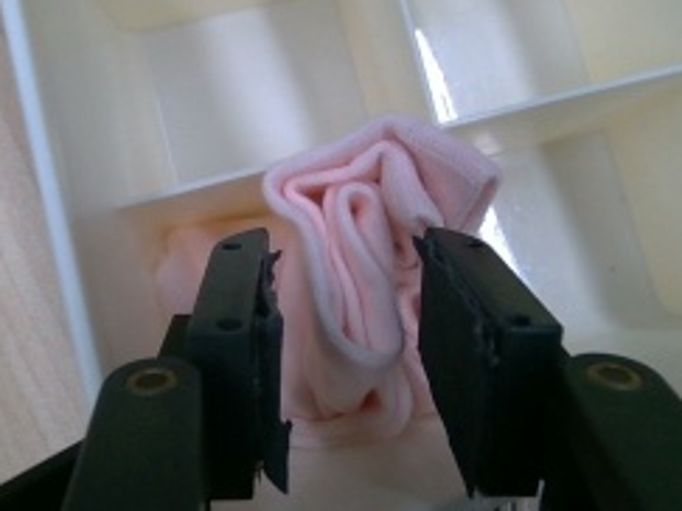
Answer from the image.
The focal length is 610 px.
**The spot at pixel (116, 509) is how far from the camera?
(1) 10.1 cm (2) 1.2 cm (3) 4.9 cm (4) 2.4 cm**
3

**Estimate the true distance between the spot at pixel (573, 310) and the spot at pixel (116, 509).
(1) 14.5 cm (2) 8.0 cm (3) 4.4 cm**
1

**Straight-line distance, the spot at pixel (638, 60) to the spot at pixel (616, 279)?
(1) 2.8 cm (2) 5.7 cm (3) 11.7 cm (4) 1.4 cm**
2

**Can you tell me which is farther away, the spot at pixel (385, 405) or the spot at pixel (324, 130)?
(1) the spot at pixel (324, 130) (2) the spot at pixel (385, 405)**
1

**what is distance of the spot at pixel (321, 99) to the camera
(1) 16.8 cm (2) 10.8 cm (3) 26.3 cm**
1

**The spot at pixel (573, 310) — depth?
(1) 3.6 cm (2) 7.8 cm (3) 37.0 cm (4) 17.0 cm**
4

**Estimate the camera's range to the spot at pixel (616, 279).
(1) 3.9 cm (2) 1.9 cm (3) 8.2 cm (4) 17.2 cm**
4

**How far is the spot at pixel (324, 130) to the spot at pixel (321, 99) in cm?**
0.9 cm.

